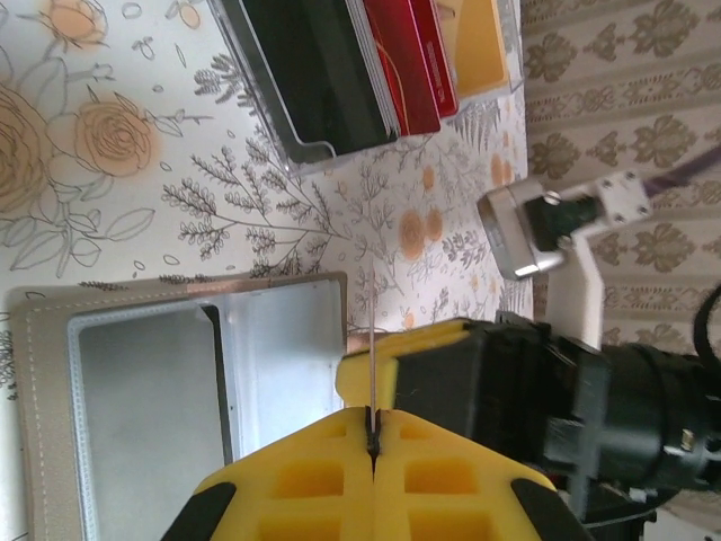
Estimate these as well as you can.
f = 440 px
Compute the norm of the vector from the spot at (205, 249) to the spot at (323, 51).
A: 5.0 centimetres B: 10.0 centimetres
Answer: B: 10.0 centimetres
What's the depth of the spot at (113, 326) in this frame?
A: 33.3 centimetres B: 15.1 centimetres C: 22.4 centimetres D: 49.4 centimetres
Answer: B: 15.1 centimetres
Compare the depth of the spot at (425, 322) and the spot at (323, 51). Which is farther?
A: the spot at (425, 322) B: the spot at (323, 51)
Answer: A: the spot at (425, 322)
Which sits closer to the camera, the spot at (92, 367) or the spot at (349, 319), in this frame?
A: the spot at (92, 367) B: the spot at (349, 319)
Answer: A: the spot at (92, 367)
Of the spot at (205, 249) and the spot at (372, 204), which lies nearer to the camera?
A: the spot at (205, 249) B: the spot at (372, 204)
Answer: A: the spot at (205, 249)
